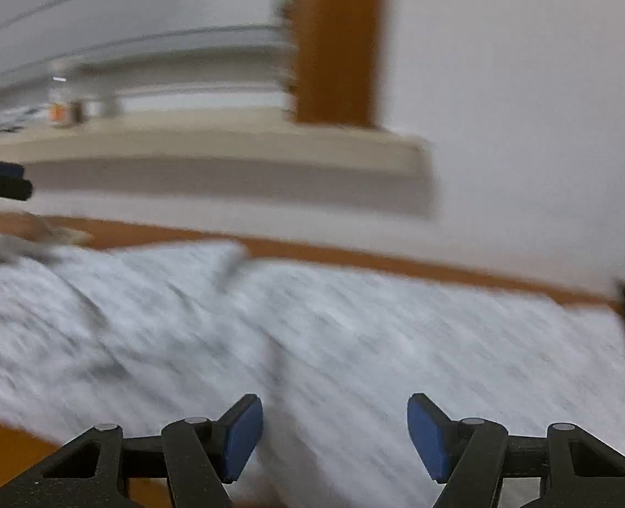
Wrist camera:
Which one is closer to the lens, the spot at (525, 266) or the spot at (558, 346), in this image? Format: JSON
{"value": "spot at (558, 346)"}
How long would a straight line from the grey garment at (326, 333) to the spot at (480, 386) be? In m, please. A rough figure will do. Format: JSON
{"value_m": 0.10}
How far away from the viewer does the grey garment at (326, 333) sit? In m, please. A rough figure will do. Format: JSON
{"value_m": 0.25}
